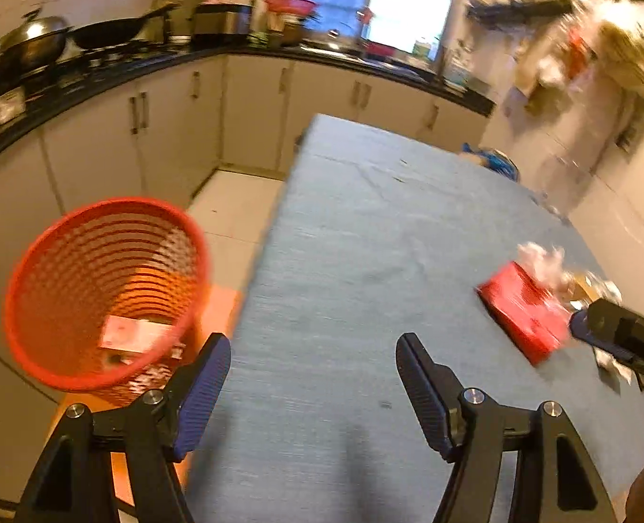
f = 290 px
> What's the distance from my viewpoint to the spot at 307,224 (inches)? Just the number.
11.4
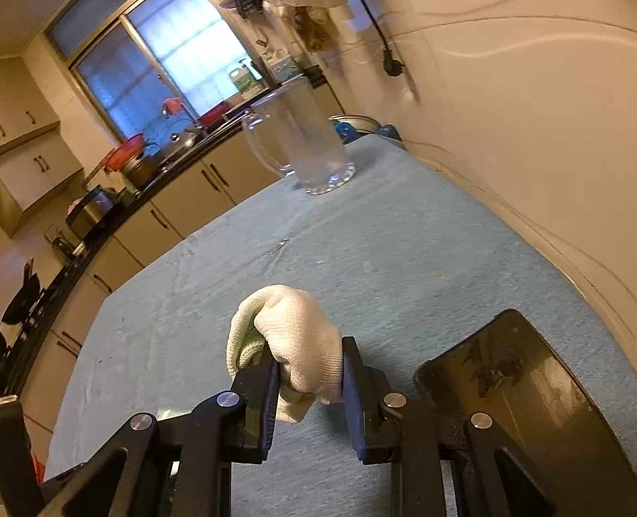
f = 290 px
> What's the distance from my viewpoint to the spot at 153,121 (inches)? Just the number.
65.6
